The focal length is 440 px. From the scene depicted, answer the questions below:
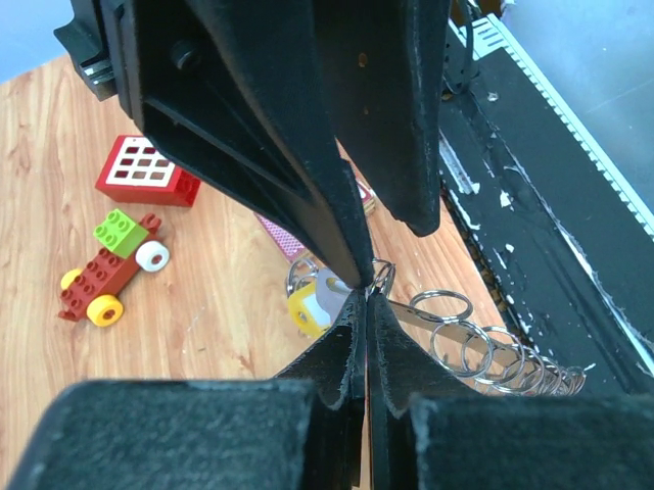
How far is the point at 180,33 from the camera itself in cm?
9.8

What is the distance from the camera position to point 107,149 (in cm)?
53.2

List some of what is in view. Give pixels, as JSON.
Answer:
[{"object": "yellow tag", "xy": [307, 309]}]

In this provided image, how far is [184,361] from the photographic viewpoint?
15.44 inches

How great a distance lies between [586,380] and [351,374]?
0.279 m

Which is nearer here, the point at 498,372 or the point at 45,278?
the point at 498,372

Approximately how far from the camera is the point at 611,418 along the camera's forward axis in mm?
31

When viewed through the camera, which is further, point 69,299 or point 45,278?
point 45,278

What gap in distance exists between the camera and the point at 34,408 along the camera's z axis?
16.49 inches

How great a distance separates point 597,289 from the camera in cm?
30.7

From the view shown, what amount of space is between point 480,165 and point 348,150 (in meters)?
0.265

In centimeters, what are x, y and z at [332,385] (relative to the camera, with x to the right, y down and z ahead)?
(0.1, 2.4, 7.6)

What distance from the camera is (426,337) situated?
0.334 metres

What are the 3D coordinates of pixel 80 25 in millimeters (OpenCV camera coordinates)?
(-59, -53, 113)

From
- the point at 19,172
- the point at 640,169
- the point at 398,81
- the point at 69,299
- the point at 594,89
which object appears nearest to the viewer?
the point at 398,81

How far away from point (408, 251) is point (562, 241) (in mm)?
122

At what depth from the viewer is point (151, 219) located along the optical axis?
44.5cm
